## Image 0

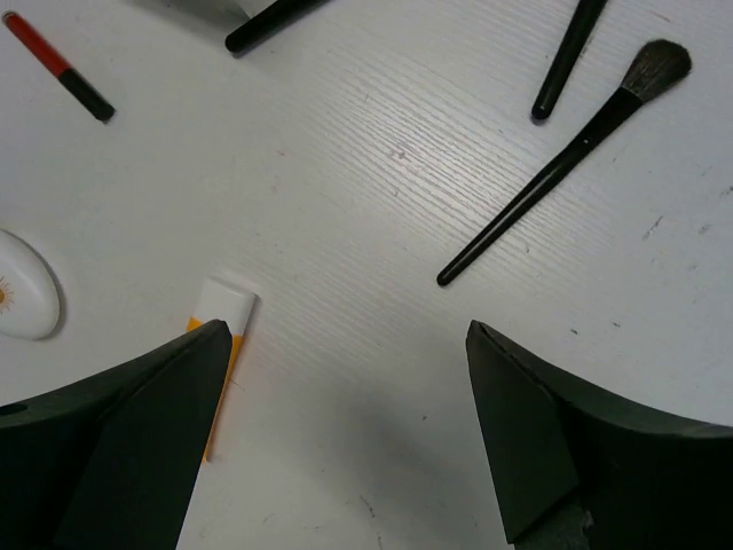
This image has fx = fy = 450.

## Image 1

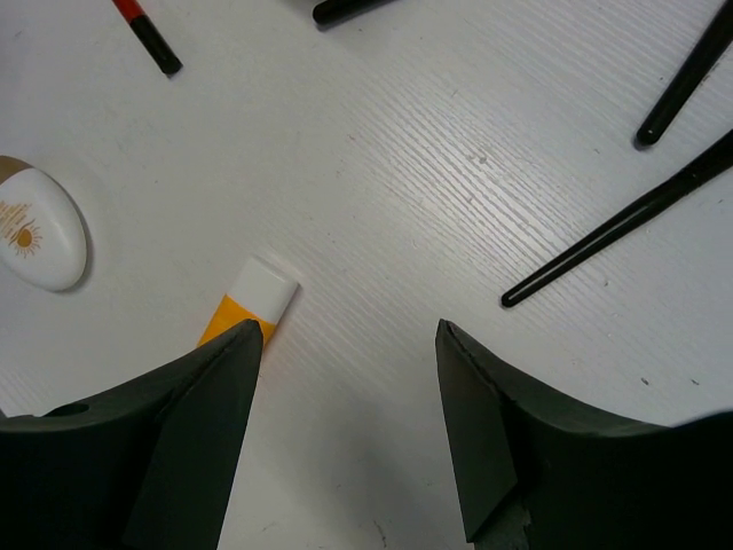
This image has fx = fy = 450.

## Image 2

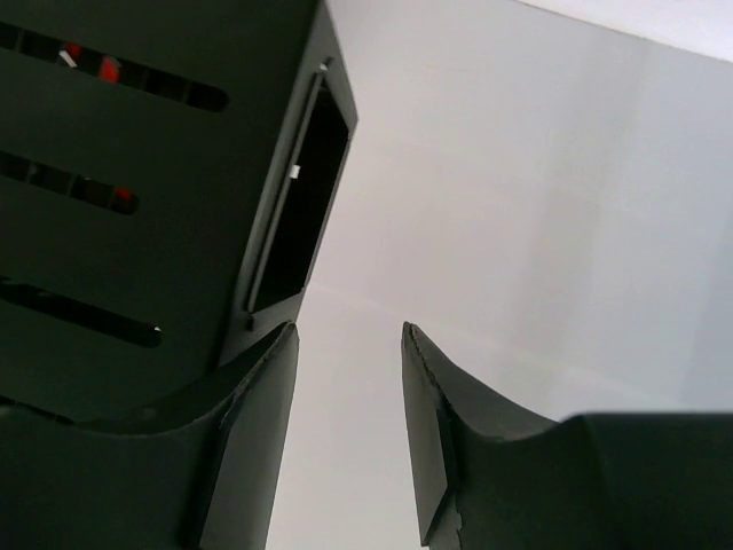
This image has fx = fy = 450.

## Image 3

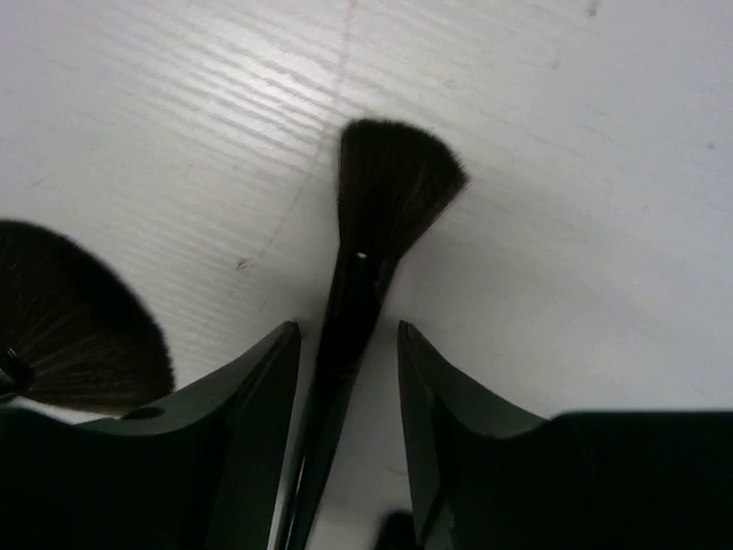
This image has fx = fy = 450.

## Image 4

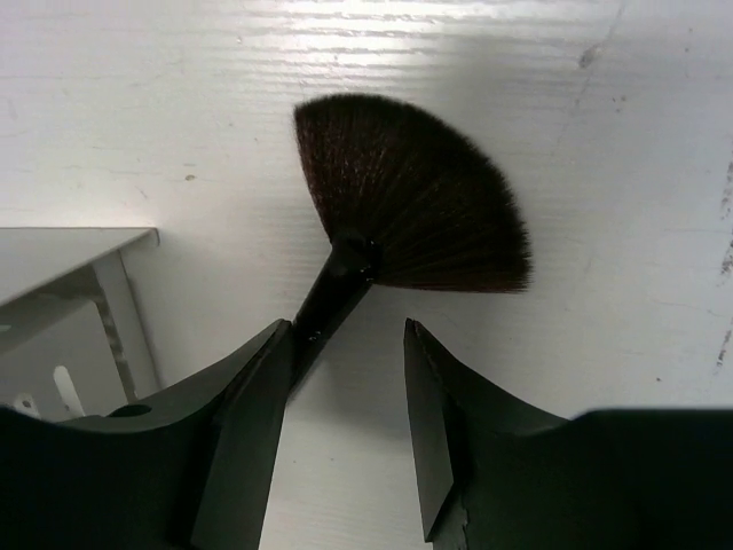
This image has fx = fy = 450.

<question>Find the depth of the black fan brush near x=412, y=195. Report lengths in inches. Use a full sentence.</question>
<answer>Along the camera's viewing axis, the black fan brush near x=412, y=195 is 5.1 in out.</answer>
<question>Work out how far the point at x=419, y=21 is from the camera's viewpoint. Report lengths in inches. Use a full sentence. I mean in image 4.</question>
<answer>The point at x=419, y=21 appears at a camera distance of 4.6 in.</answer>
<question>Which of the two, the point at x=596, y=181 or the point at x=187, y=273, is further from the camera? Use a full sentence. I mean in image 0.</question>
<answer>Looking at the point at x=596, y=181 and the point at x=187, y=273, the one further back is the point at x=187, y=273.</answer>
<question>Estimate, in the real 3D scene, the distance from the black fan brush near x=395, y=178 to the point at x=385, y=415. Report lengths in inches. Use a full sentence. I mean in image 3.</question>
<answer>The black fan brush near x=395, y=178 and the point at x=385, y=415 are 3.2 in apart.</answer>
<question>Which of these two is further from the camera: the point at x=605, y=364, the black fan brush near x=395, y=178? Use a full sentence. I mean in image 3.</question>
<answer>Seen from the camera, of the point at x=605, y=364 and the black fan brush near x=395, y=178 the further one is the point at x=605, y=364.</answer>
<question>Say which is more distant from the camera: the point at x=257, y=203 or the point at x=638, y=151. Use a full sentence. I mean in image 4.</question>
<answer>Between the point at x=638, y=151 and the point at x=257, y=203, the one that lies farther from the camera is the point at x=257, y=203.</answer>
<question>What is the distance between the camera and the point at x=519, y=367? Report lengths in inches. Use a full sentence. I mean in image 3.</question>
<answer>Looking through the camera, the point at x=519, y=367 is about 6.1 in away.</answer>
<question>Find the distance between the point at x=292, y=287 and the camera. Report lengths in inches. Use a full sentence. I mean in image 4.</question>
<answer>The z-distance from the camera to the point at x=292, y=287 is 6.2 in.</answer>
